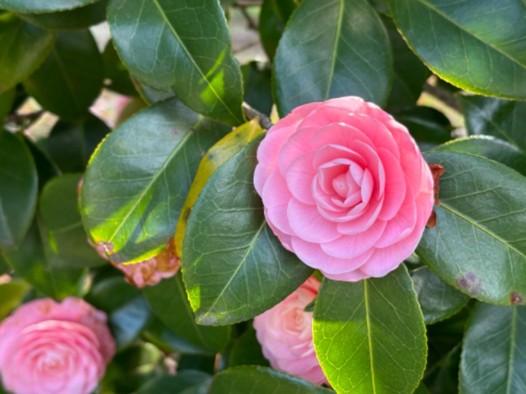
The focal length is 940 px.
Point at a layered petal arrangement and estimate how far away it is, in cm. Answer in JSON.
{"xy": [344, 187], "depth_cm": 36.5}
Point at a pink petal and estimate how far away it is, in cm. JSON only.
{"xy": [310, 222], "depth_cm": 36.9}
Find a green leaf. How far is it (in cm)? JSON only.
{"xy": [235, 249], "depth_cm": 38.6}
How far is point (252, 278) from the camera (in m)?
0.39
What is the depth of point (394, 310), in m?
0.39
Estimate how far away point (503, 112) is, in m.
0.49
